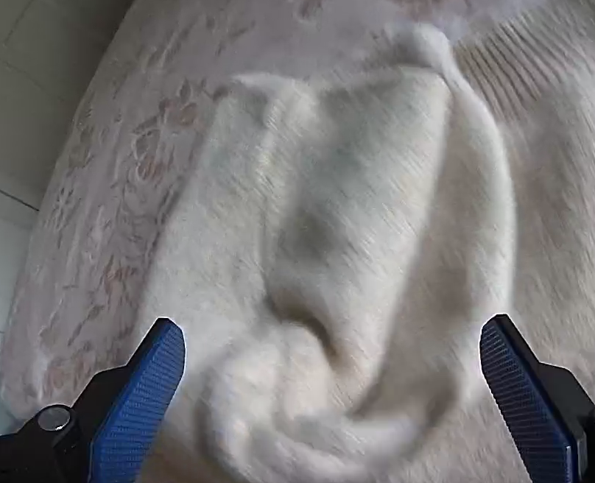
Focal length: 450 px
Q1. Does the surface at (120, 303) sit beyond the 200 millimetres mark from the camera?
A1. yes

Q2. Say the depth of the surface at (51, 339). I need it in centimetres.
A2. I'd estimate 48.6 centimetres.

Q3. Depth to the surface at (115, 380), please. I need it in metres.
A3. Its depth is about 0.092 metres.

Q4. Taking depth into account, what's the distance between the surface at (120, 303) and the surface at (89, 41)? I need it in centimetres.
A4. They're about 147.7 centimetres apart.

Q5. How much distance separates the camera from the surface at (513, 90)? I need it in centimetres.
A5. Estimated at 22.5 centimetres.

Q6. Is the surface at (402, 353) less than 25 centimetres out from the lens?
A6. yes

